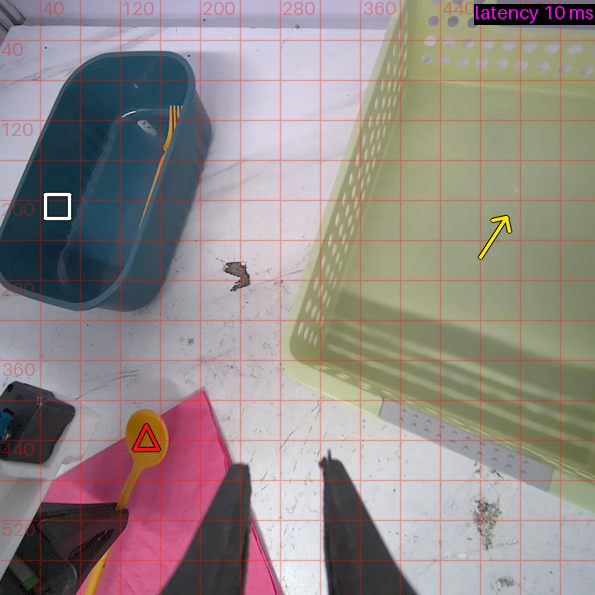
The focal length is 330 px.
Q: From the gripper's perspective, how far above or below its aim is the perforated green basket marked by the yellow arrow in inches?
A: up by 0.6
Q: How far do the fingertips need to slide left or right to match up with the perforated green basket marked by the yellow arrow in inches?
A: right by 7.1
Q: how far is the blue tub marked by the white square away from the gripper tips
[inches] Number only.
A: 15.0
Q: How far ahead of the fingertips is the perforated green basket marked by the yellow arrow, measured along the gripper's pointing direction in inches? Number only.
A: 7.7
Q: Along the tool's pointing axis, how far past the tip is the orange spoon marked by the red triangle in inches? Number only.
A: 5.5
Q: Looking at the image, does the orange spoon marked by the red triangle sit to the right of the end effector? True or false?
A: false
